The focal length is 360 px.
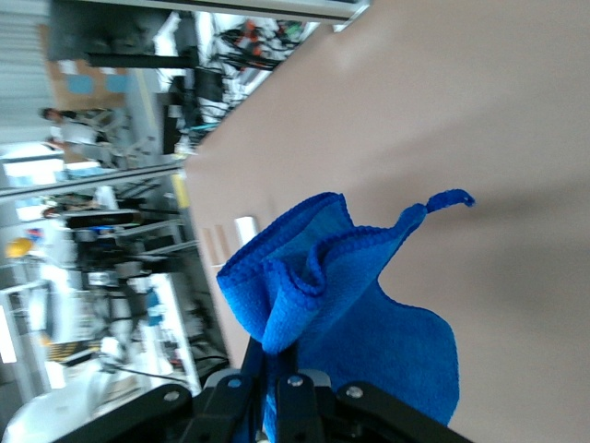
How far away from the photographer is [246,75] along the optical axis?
947 mm

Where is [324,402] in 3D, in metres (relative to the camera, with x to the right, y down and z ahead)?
(0.009, 0.056, 0.111)

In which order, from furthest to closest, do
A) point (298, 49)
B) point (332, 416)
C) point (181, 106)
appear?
point (181, 106), point (298, 49), point (332, 416)

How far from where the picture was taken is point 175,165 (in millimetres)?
1478

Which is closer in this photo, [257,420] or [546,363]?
[257,420]

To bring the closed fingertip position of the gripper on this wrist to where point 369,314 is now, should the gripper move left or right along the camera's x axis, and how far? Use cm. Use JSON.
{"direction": "right", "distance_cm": 4.3}

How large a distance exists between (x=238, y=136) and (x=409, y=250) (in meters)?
0.675

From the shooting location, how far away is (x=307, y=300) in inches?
4.84

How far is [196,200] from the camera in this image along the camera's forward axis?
156.0 cm

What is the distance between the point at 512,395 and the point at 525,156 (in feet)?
1.136

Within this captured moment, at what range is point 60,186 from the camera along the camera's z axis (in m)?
1.250

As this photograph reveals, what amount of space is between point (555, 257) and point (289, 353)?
1.427 feet

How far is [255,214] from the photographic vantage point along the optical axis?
110.0 cm

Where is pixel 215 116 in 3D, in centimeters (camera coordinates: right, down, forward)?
(-26.3, -34.0, 114.1)

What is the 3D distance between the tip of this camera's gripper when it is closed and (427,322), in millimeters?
73

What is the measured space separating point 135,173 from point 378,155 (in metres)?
1.072

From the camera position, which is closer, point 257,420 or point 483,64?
point 257,420

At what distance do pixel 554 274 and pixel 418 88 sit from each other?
31.9 cm

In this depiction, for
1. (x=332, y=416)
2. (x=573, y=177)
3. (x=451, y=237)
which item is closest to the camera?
(x=332, y=416)

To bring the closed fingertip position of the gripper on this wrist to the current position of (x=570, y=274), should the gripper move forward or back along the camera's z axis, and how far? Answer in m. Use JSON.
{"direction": "forward", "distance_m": 0.261}

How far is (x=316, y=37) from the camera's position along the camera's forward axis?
27.72 inches

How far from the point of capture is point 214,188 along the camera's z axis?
4.439 feet

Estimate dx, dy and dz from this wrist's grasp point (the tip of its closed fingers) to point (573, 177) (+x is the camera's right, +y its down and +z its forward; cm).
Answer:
(32.5, -11.1, 23.8)

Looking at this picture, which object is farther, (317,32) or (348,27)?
(317,32)

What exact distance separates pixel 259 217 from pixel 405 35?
2.191ft

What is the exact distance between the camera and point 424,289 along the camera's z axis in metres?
0.611

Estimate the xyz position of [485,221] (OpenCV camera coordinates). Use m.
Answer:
(0.264, -0.003, 0.499)
